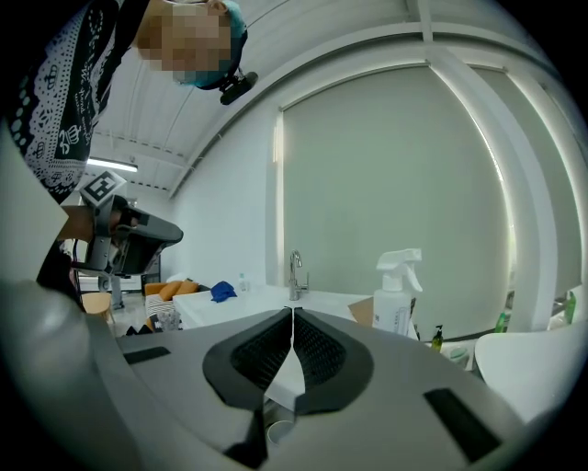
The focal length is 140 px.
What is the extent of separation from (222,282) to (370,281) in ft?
2.911

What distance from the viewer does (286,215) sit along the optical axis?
3.450ft

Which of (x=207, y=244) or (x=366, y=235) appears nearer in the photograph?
(x=366, y=235)

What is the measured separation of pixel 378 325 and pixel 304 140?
1.289 metres

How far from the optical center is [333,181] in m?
0.858

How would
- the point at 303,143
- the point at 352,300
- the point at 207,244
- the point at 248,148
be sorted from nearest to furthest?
1. the point at 352,300
2. the point at 303,143
3. the point at 248,148
4. the point at 207,244

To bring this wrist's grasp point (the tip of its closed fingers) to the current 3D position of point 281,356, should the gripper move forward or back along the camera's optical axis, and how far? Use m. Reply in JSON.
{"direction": "back", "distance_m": 0.022}

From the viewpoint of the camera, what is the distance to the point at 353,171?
30.95 inches

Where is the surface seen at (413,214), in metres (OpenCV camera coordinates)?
(0.647, -0.136, 0.593)

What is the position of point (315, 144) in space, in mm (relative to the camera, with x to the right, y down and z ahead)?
(174, -750, 948)

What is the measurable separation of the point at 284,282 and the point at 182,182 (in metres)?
3.580

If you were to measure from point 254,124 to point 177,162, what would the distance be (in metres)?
2.058

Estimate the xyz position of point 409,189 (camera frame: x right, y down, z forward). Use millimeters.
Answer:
(646, -285, 606)

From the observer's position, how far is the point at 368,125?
2.371ft

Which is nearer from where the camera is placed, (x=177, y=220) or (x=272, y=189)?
(x=272, y=189)

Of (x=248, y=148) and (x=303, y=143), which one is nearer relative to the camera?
(x=303, y=143)

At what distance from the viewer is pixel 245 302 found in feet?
2.298

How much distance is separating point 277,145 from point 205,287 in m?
1.710

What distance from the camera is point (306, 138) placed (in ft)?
3.288

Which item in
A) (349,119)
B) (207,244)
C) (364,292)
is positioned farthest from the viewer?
(207,244)

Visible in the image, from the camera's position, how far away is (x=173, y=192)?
114.73 inches

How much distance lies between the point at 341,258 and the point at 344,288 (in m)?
0.179

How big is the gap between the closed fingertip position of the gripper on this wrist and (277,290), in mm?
740

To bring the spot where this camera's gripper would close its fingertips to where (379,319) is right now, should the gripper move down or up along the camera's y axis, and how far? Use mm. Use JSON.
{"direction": "down", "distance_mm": 69}

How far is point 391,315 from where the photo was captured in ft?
0.513

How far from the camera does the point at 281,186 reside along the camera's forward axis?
43.24 inches

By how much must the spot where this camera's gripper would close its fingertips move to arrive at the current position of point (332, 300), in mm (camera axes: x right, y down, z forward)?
(187, 228, 490)
